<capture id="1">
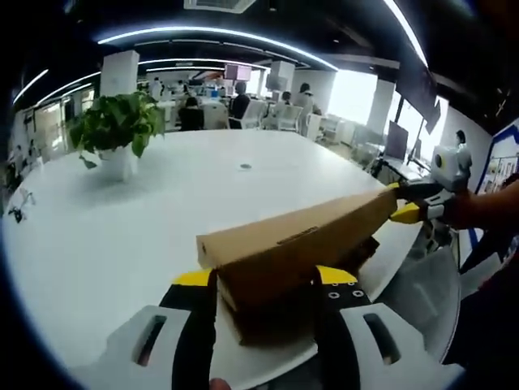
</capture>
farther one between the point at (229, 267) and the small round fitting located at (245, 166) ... small round fitting located at (245, 166)
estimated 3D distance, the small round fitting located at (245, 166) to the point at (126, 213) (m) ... 0.5
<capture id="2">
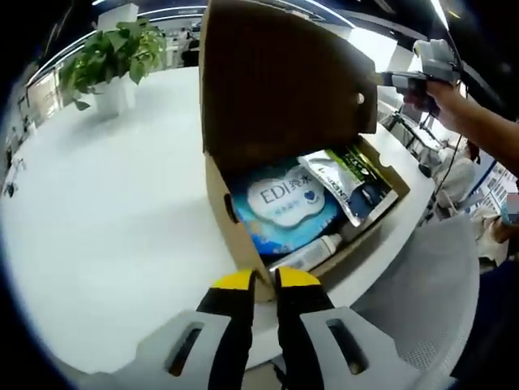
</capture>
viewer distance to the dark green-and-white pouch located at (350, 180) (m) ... 0.2
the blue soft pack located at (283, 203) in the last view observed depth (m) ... 0.2
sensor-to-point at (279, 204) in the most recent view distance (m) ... 0.2
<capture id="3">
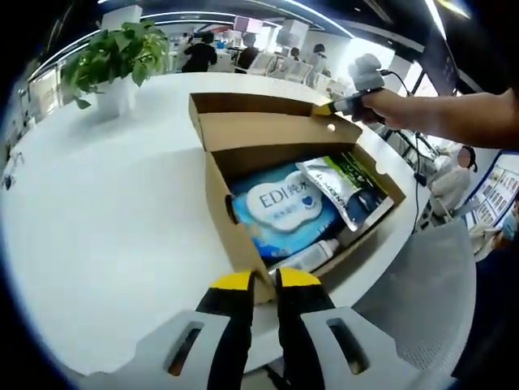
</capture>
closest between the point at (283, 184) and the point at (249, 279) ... point at (249, 279)
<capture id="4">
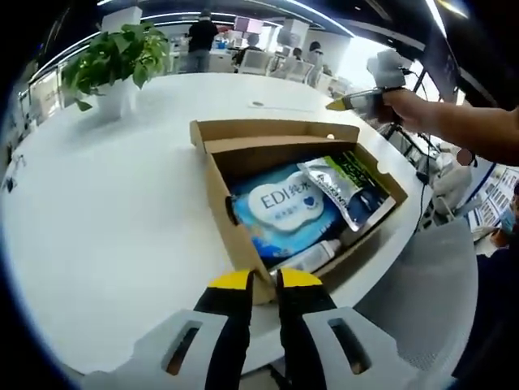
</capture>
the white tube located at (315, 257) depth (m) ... 0.2
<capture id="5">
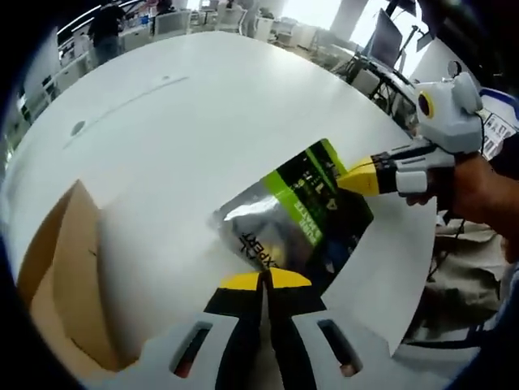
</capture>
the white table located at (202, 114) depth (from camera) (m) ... 0.2
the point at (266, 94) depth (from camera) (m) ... 0.3
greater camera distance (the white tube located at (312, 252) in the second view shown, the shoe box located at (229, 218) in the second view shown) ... white tube
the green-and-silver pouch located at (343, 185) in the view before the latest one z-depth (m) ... 0.2
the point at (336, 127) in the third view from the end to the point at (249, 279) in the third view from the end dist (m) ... 0.3
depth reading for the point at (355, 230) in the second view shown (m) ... 0.2
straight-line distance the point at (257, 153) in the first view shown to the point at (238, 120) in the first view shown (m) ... 2.0
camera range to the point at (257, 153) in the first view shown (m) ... 0.8
